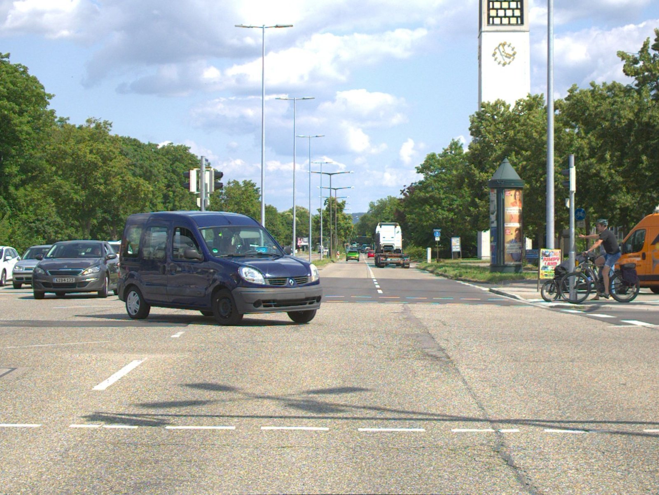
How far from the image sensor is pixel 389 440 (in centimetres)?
992

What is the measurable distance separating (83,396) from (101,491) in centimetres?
427

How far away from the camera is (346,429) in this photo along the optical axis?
10.5m

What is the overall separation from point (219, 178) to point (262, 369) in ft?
69.7

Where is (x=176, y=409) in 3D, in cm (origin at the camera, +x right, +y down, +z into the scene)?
(-125, 131, 1148)

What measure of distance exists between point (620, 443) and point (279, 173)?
48248 millimetres

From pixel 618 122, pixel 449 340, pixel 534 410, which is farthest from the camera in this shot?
pixel 618 122

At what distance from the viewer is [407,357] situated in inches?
632

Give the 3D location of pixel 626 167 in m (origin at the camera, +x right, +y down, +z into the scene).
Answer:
(11.49, -3.07, 54.48)

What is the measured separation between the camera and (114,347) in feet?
56.5

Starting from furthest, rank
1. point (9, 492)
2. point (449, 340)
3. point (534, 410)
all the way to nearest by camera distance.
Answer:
1. point (449, 340)
2. point (534, 410)
3. point (9, 492)

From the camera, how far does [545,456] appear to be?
30.5 ft

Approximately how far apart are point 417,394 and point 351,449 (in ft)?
10.4

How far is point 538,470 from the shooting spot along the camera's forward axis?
29.1ft

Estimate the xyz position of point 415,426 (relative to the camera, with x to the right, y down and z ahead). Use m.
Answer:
(0.65, 1.34, 10.67)

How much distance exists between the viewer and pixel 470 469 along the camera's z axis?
8865 millimetres

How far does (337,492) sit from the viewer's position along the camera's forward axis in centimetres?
812

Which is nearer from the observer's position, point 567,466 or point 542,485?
point 542,485

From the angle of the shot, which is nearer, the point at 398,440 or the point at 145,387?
the point at 398,440

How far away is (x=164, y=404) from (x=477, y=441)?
3037 millimetres

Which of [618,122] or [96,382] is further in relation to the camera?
[618,122]

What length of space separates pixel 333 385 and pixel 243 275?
8328 mm

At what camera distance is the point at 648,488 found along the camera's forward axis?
27.5 ft
